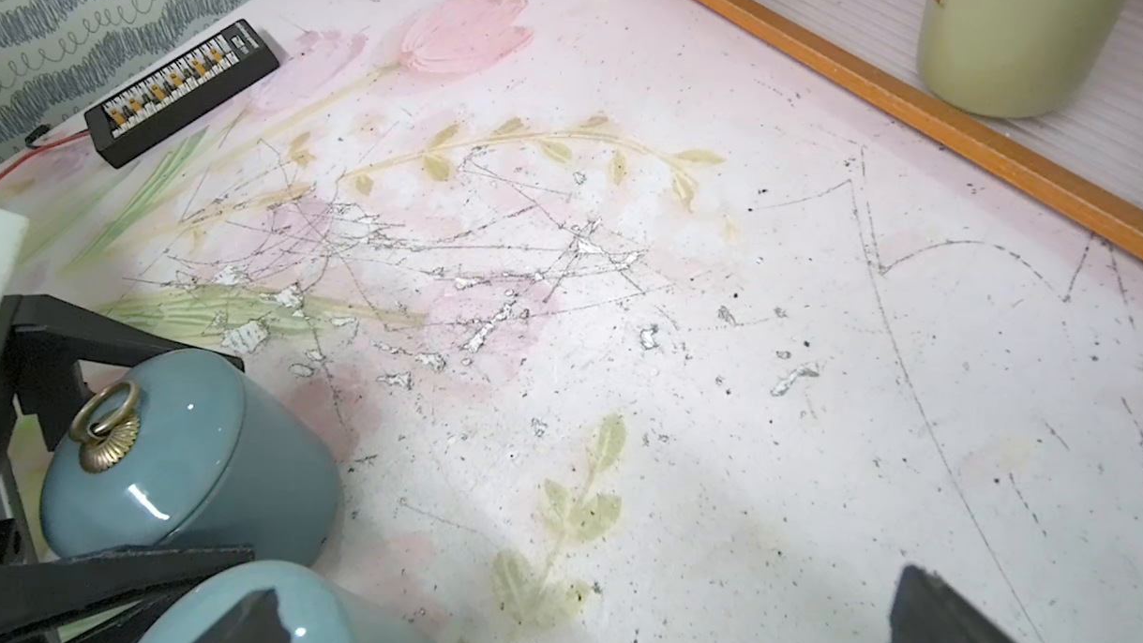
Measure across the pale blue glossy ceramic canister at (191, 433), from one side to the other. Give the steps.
Actual size ≈ 6.6 cm
Edges: (188, 545), (195, 349)
Apparent size = √((195 − 188)² + (545 − 349)²) = 196 px
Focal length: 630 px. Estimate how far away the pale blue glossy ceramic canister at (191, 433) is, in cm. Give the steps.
Depth = focal length × actual size ÷ apparent size = 630 × 6.6 ÷ 196 = 21.2 cm
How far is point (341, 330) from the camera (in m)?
0.341
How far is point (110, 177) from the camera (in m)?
0.473
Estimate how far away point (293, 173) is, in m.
0.429
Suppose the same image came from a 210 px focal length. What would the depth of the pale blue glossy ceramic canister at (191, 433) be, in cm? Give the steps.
Depth = focal length × actual size ÷ apparent size = 210 × 6.6 ÷ 196 = 7.1 cm
